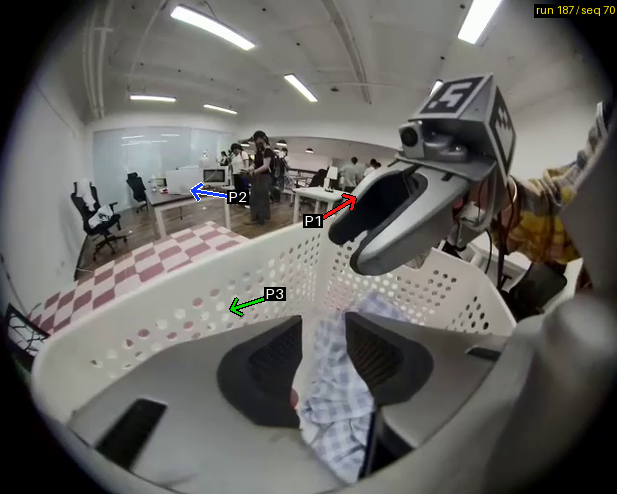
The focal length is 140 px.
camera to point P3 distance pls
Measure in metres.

roughly 0.120 meters

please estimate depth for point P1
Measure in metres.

roughly 0.139 meters

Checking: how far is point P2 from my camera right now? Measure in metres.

roughly 1.148 meters

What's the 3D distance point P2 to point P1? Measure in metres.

roughly 1.721 meters

